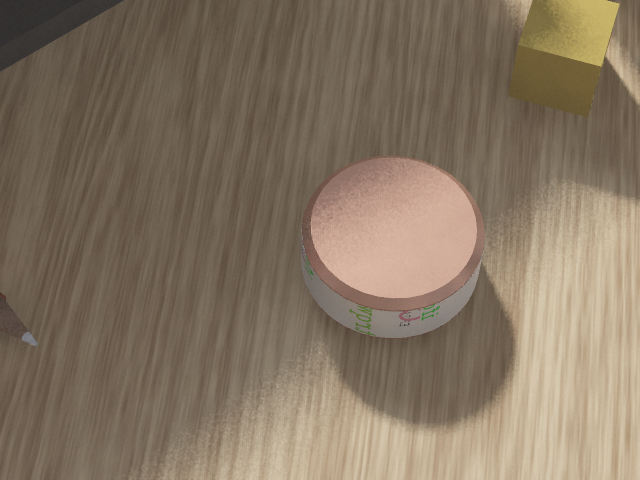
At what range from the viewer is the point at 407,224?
76.4cm

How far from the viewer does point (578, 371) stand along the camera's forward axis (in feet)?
2.508

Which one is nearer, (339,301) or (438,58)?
(339,301)

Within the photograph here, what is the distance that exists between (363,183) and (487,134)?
92 millimetres

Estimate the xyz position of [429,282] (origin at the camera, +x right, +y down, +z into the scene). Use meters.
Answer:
(0.050, 0.019, 0.747)

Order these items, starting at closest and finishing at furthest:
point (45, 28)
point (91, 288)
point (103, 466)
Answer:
point (103, 466) < point (91, 288) < point (45, 28)

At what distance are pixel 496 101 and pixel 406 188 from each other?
9.9 cm

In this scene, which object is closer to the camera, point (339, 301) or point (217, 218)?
point (339, 301)

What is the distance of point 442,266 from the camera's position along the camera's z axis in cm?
75.2

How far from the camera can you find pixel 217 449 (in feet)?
2.427

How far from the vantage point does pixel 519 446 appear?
744mm

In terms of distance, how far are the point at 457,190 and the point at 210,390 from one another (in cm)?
14.8

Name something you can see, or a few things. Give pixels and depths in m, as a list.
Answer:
- cube (563, 53): 0.810 m

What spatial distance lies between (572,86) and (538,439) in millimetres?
187

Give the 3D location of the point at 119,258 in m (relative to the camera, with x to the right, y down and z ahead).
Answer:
(-0.096, 0.009, 0.792)

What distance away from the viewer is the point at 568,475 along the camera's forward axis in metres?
0.737

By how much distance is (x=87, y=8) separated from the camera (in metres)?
0.860

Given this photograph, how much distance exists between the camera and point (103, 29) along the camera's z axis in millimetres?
865
